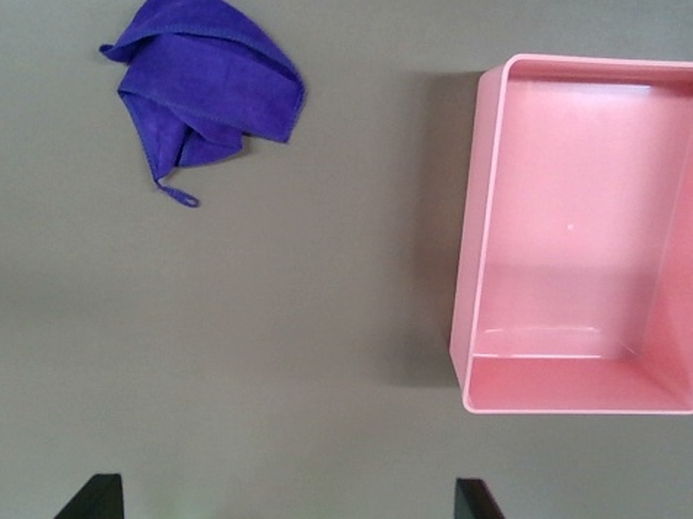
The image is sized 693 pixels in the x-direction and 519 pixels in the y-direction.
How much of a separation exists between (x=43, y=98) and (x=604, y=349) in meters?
0.643

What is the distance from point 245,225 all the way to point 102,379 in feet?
0.795

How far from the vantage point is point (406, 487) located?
2.238ft

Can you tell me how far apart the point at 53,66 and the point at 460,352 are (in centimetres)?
47.6

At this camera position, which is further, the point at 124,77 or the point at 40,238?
the point at 40,238

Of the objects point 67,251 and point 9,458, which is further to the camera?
point 9,458

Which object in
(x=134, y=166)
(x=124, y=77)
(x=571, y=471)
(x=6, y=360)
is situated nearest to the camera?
(x=124, y=77)

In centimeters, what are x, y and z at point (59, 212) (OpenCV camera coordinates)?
(-28.9, -4.8, 56.0)

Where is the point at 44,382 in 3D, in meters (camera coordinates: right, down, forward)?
(-0.337, 0.137, 0.612)

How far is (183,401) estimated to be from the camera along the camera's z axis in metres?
0.630

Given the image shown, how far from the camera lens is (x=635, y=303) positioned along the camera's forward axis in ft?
2.068

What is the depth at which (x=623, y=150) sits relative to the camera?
0.580 metres

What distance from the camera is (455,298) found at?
0.605 m

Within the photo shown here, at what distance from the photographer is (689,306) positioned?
0.579 metres

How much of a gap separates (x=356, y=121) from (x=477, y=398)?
0.966 ft

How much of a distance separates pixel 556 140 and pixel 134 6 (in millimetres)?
420

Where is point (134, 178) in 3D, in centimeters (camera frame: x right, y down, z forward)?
(-21.0, -8.0, 55.6)

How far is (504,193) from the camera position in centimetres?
58.3

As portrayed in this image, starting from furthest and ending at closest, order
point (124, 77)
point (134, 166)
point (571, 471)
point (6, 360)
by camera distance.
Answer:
point (571, 471) > point (6, 360) > point (134, 166) > point (124, 77)

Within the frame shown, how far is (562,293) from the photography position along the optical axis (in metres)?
0.619

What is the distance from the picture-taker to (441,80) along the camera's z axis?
1.803 ft

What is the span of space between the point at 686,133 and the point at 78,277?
0.640 meters

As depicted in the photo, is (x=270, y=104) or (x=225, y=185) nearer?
(x=270, y=104)
